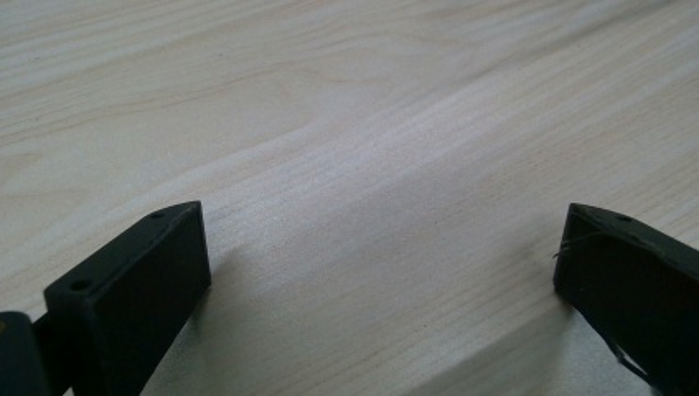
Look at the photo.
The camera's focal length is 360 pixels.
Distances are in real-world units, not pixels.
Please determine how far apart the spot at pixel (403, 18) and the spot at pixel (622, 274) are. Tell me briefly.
Roughly 12.1 cm in a straight line.
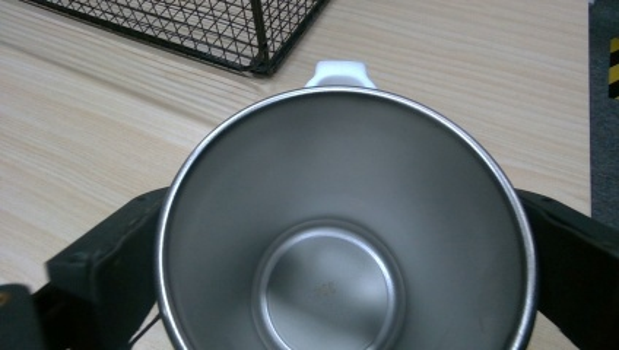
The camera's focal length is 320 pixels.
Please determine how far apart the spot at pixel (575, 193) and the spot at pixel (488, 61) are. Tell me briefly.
Roughly 11.7 cm in a straight line.
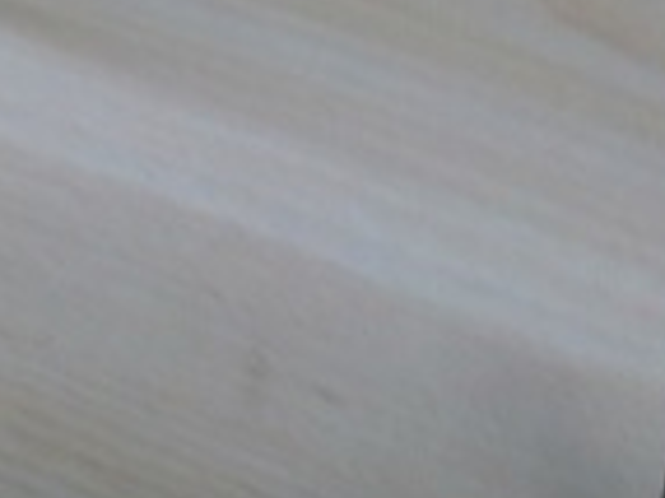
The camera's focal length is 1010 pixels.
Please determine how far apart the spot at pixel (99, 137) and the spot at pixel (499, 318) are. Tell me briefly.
Roughly 6.2 cm in a straight line.
